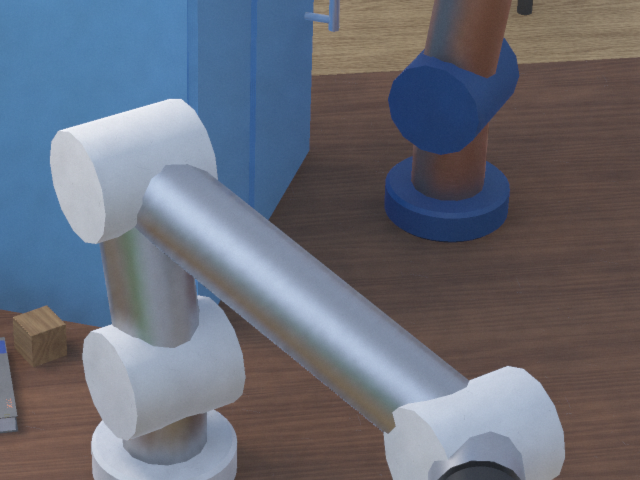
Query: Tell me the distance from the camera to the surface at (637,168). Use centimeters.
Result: 242
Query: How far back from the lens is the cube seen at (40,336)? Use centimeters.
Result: 208
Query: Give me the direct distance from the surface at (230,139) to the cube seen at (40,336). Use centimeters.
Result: 25
